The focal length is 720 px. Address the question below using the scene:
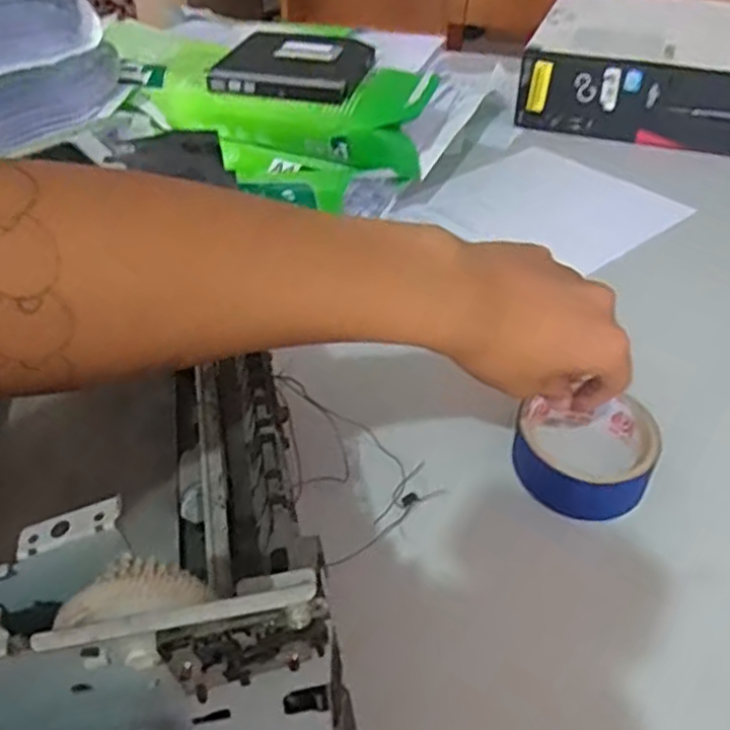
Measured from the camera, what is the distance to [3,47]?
0.57m

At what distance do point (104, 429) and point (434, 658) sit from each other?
0.711ft

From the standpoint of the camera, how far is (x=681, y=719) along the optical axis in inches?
13.49

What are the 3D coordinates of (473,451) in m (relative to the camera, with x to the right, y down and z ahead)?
(0.071, 0.056, 0.465)

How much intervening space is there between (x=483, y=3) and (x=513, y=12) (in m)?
0.08

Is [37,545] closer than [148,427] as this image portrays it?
Yes

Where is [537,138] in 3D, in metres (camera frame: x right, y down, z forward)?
(0.214, -0.280, 0.885)

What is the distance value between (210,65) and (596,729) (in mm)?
643

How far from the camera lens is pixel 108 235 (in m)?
0.20

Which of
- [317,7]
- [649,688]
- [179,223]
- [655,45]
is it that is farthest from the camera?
[317,7]

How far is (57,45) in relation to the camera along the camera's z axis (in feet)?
1.99

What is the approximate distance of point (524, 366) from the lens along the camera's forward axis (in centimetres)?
32.5

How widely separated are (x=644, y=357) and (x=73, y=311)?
1.565 feet

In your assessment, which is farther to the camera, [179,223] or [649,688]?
[649,688]

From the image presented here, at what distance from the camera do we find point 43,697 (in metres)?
0.17

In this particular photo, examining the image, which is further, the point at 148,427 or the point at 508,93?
the point at 508,93

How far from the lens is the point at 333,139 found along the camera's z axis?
0.66 m

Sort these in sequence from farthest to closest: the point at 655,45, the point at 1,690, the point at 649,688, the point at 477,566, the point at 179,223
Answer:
the point at 655,45, the point at 477,566, the point at 649,688, the point at 179,223, the point at 1,690

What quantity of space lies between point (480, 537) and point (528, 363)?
0.466 ft

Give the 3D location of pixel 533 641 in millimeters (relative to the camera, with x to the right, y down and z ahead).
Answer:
(90, 147, 380)

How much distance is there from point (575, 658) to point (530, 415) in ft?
0.51

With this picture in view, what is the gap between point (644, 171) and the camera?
81.3cm

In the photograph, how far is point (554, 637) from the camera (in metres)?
0.38
